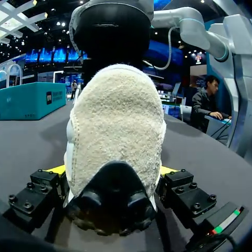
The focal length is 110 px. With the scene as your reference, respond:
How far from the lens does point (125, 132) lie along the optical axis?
2.52 inches

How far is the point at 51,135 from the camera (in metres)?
0.224

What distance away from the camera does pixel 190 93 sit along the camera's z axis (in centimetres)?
378.2

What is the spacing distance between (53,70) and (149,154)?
593.1 cm

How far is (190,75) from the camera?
3681 millimetres

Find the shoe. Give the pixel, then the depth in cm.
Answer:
(115, 121), 6.5 cm

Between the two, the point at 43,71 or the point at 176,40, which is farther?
the point at 43,71

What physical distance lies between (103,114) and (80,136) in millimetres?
20

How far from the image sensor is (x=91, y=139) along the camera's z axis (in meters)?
0.062

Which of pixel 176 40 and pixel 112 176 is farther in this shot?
pixel 176 40

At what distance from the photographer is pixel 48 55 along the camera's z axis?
137.55 inches

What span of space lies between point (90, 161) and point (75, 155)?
0.010 m

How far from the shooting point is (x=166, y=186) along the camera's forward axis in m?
0.075

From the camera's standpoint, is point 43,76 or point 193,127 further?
point 43,76

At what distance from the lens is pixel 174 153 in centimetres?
20.6

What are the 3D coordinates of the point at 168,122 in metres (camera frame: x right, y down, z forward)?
(0.172, -0.014, 0.430)

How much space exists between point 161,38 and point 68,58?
4.143m

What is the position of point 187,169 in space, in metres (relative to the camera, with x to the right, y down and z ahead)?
(0.104, 0.073, 0.156)
